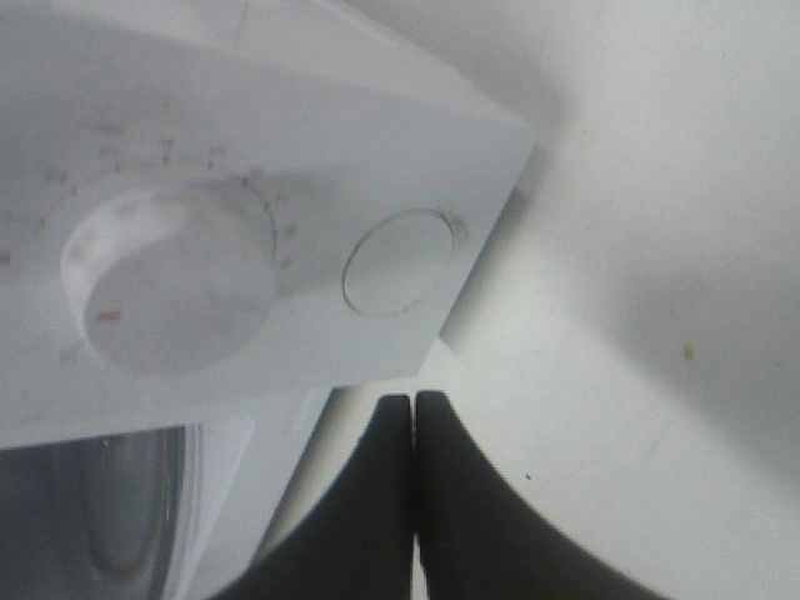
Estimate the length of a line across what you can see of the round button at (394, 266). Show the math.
Real size ~ 3.5 cm
Edge pixels: (352, 309), (444, 217)
Apparent size = sqrt((444 - 352)**2 + (309 - 217)**2) = 130 px
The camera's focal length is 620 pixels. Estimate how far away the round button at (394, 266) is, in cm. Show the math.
Depth = focal length * real size / apparent size = 620 * 3.5 / 130 = 16.7 cm
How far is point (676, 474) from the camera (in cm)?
15.3
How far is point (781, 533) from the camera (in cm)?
13.5
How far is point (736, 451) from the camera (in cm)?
14.3
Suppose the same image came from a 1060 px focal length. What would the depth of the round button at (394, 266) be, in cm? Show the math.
Depth = focal length * real size / apparent size = 1060 * 3.5 / 130 = 28.5 cm
